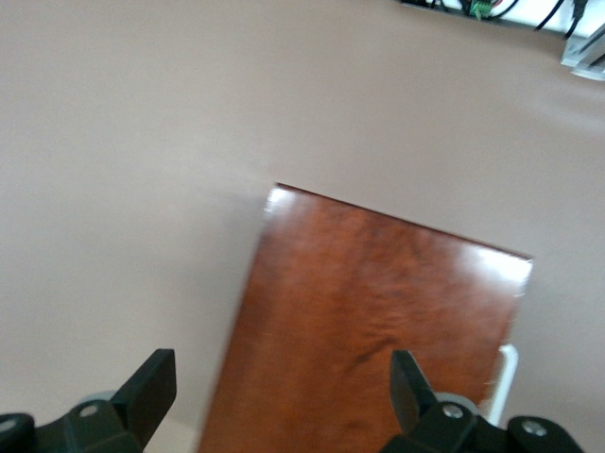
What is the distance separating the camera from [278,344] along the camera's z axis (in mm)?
369

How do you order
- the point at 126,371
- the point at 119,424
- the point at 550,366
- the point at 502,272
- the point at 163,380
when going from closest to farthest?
the point at 119,424
the point at 163,380
the point at 502,272
the point at 550,366
the point at 126,371

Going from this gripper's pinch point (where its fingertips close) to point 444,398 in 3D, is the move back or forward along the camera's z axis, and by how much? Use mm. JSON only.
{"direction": "back", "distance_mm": 38}

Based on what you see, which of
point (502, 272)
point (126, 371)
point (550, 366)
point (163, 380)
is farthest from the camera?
point (126, 371)

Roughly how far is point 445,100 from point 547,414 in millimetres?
488

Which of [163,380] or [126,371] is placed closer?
[163,380]

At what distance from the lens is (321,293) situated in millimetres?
365

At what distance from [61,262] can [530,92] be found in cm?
81.7

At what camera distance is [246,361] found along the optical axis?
0.373 meters

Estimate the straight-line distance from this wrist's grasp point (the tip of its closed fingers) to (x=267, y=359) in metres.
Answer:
0.219

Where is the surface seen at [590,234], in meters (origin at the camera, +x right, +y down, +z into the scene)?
(0.413, 0.006, 0.527)

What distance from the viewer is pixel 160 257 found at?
2.019ft

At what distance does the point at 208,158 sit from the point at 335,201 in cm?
32.3

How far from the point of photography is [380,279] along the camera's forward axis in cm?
35.7

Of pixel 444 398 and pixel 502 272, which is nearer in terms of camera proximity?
pixel 444 398

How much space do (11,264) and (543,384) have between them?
2.945 ft

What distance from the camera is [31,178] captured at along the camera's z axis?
2.148 feet

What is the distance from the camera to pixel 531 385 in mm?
530

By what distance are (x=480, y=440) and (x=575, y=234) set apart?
0.554 meters

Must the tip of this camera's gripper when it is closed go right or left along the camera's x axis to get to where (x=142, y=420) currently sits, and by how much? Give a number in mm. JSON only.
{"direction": "left", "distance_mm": 45}

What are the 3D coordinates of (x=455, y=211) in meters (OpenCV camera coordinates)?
(0.226, -0.028, 0.553)

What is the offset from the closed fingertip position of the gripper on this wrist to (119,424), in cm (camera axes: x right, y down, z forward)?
(-4.5, -0.5, -5.7)

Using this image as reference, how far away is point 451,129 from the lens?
0.558 metres

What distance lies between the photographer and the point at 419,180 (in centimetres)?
56.2

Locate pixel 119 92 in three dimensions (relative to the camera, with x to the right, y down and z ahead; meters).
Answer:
(-0.326, -0.244, 0.638)

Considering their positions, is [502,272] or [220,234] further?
[220,234]

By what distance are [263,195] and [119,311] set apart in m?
0.318
